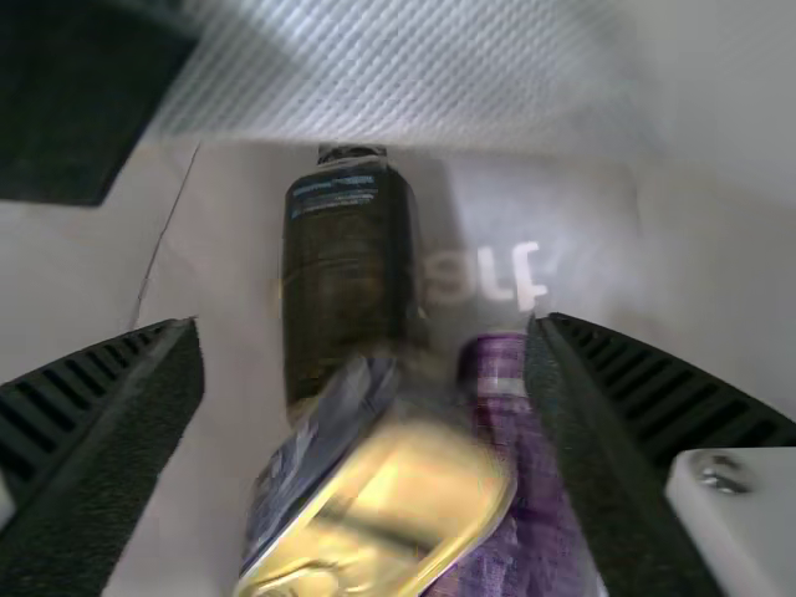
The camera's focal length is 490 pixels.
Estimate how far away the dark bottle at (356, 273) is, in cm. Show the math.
Physical size ≈ 6.2 cm
Endpoints: (281, 277), (415, 271)
Size in the image = √((415 - 281)² + (277 - 271)²) = 134 px
Distance from the camera = focal length × physical size / size in the image = 490 × 6.2 / 134 = 22.7 cm
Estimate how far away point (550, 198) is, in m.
0.28
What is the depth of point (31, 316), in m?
0.31
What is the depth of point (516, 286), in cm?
26.0
